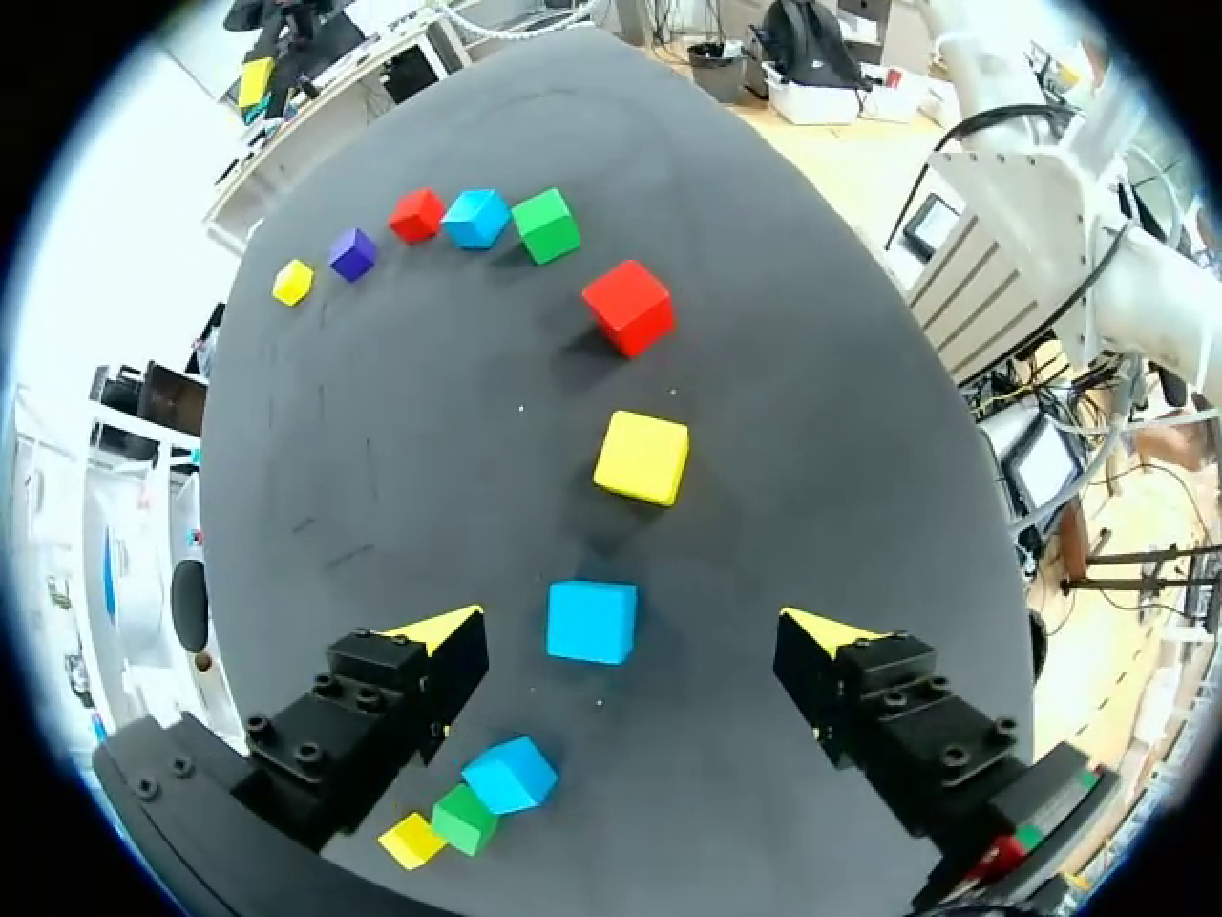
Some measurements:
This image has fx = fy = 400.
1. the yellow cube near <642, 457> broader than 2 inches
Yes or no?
No.
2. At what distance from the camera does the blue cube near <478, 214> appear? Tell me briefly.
The depth of the blue cube near <478, 214> is 8.0 inches.
